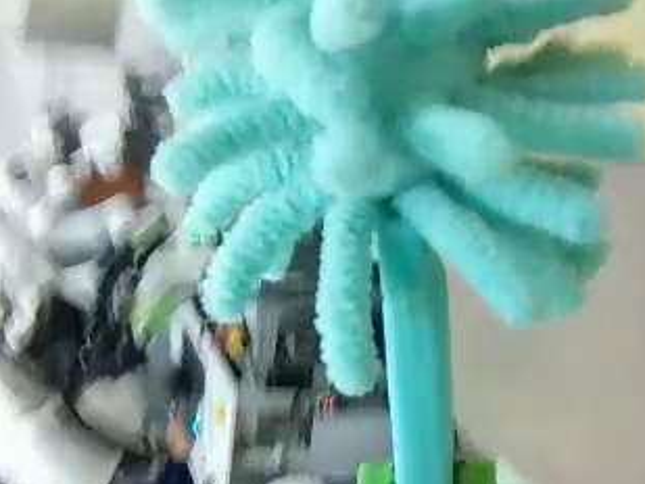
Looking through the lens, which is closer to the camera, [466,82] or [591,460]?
[466,82]

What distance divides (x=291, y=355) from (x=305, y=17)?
7.659 ft

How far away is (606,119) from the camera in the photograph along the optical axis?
0.094 meters

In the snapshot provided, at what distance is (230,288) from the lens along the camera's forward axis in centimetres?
11.3

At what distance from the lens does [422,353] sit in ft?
0.355

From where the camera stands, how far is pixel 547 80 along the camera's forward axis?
96 mm

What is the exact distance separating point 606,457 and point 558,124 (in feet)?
2.244

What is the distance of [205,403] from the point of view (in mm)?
2614

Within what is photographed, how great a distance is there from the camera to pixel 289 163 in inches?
4.17

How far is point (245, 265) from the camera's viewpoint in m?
0.111

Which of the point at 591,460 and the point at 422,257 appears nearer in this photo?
the point at 422,257

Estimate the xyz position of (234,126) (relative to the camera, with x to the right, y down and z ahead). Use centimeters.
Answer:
(-1.3, -1.7, 10.7)

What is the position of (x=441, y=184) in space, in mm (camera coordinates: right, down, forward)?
(15, -8, 97)

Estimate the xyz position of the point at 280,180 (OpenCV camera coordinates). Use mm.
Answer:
(-6, -9, 107)

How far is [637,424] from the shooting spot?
0.655 meters

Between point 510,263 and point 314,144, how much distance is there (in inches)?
1.15

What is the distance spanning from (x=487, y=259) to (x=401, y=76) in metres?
0.026

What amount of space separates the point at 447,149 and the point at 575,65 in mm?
23

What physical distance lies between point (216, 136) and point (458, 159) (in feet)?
0.122

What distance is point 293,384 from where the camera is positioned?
242.7 cm
